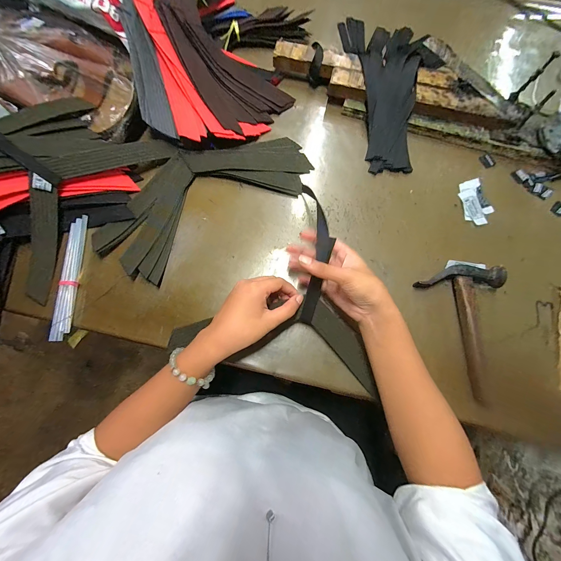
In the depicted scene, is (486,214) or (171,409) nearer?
(171,409)

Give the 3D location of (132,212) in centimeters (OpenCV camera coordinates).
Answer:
(-24.0, -11.0, 41.0)

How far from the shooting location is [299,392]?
53.4 cm

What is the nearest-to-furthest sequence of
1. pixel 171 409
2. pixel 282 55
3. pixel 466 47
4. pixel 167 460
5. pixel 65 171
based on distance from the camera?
pixel 167 460, pixel 171 409, pixel 65 171, pixel 282 55, pixel 466 47

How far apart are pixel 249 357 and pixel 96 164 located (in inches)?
15.77

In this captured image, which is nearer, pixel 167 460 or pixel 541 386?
pixel 167 460

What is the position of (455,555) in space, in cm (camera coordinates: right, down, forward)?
(14.1, 22.2, 20.4)

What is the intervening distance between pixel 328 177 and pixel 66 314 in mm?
463

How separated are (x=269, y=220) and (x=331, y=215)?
0.104 m

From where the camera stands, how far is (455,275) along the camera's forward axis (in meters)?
0.372

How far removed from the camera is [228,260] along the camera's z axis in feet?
1.306

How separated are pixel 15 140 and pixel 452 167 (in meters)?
0.689

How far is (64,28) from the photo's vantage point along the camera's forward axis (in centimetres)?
40.2

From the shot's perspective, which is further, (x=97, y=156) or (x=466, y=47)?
(x=466, y=47)

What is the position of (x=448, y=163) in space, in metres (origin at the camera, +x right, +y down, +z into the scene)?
(0.296, -0.207, 0.443)

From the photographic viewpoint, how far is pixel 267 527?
183 mm

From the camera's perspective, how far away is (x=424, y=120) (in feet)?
1.445

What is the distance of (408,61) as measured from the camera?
411 millimetres

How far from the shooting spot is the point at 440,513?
234 mm

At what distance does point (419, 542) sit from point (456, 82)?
2.090 feet

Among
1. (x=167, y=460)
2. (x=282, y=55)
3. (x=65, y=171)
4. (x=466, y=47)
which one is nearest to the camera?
(x=167, y=460)

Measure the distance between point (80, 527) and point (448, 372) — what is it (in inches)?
16.48

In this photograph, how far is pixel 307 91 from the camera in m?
0.488
